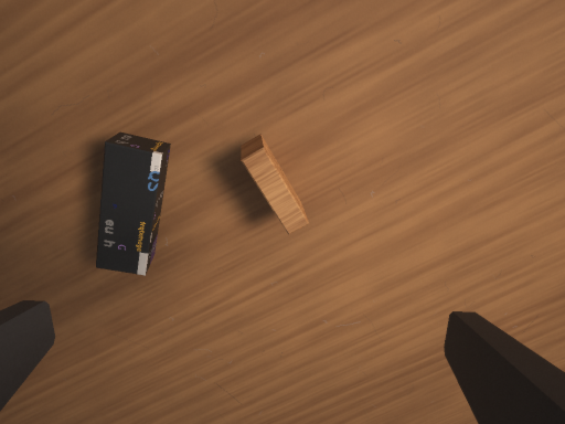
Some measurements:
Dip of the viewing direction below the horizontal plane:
65 deg
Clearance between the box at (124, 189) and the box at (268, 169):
4.0 cm
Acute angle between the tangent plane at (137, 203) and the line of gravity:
90 deg
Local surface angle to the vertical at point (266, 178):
90 deg
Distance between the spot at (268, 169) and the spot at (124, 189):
7.7 cm
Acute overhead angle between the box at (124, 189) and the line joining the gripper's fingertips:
75 deg
